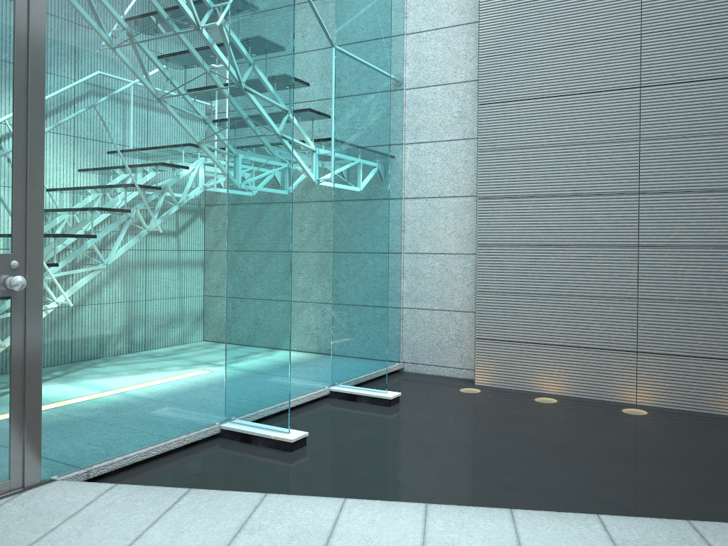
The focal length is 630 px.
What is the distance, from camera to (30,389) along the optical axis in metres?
2.16

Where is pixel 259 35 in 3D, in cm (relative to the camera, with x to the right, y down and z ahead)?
(-49, -100, 292)

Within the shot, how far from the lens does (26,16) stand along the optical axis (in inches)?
84.4

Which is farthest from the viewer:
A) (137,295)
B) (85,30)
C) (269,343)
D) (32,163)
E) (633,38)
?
(633,38)

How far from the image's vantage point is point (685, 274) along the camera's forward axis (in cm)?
357

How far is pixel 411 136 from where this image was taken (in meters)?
4.63

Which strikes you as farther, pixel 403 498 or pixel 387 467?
pixel 387 467

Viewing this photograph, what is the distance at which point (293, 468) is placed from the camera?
255 centimetres

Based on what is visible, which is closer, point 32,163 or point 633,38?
point 32,163

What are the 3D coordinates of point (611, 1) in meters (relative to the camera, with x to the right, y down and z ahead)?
(1.48, -1.50, 3.77)

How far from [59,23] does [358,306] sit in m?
2.15

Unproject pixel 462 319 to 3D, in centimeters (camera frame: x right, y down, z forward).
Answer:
(69, 48, 442)

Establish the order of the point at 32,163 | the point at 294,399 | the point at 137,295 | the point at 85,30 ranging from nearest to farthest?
the point at 32,163 < the point at 85,30 < the point at 137,295 < the point at 294,399

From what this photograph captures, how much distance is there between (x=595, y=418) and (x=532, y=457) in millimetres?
834

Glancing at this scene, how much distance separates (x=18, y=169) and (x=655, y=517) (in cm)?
245

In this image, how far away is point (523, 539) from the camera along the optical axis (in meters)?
1.82

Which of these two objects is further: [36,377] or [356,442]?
[356,442]

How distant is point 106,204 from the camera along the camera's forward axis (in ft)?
7.96

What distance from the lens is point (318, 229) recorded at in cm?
370

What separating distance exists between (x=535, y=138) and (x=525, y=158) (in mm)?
141

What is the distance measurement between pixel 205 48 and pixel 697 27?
106 inches

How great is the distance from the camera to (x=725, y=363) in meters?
3.47

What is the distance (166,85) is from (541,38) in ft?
7.99
